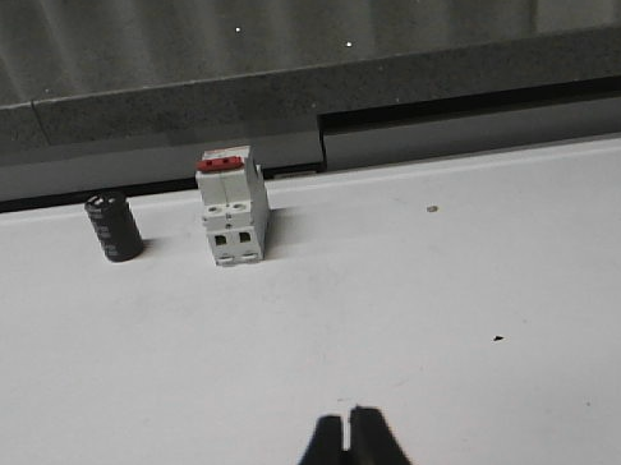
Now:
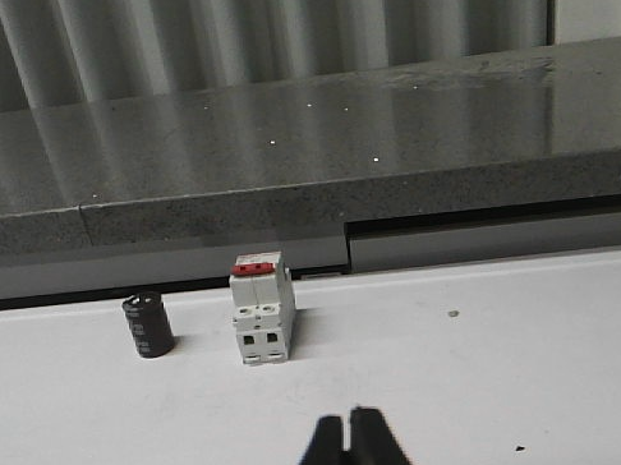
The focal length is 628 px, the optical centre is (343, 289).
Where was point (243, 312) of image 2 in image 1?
[212, 210]
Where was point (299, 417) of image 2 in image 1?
[276, 316]
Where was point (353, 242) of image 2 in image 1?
[327, 137]
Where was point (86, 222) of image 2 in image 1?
[40, 120]
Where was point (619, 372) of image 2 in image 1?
[599, 261]
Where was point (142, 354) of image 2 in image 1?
[110, 258]
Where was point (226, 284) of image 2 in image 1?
[195, 184]
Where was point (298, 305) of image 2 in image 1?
[271, 205]
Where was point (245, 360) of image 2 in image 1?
[218, 262]
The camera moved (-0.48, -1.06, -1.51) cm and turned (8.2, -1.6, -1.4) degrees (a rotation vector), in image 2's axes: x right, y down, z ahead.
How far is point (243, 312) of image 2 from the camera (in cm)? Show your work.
In image 1: (212, 210)
Lens distortion: small
With the camera's turn undone = (212, 210) rotated by (-8.2, 1.6, 1.4) degrees = (232, 298)
Shift in y = 298 - 312 = -14 px
Pixels from centre = 298 - 289 = 9 px
Depth = (focal length × move down - pixels from centre × move ahead) / shift = (628 × (-1.06) - 9 × (-1.51)) / (-14) = (-665.68 - (-13.59)) / (-14) = -652.09 / (-14) = 46.6 cm
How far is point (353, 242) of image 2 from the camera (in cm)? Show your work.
In image 1: (327, 137)
Lens distortion: small
With the camera's turn undone = (327, 137) rotated by (-8.2, 1.6, 1.4) degrees = (347, 229)
Shift in y = 229 - 242 = -13 px
Pixels from centre = 229 - 289 = -60 px
Depth = (focal length × move down - pixels from centre × move ahead) / shift = (628 × (-1.06) - (-60) × (-1.51)) / (-13) = (-665.68 - 90.6) / (-13) = -756.28 / (-13) = 58.2 cm
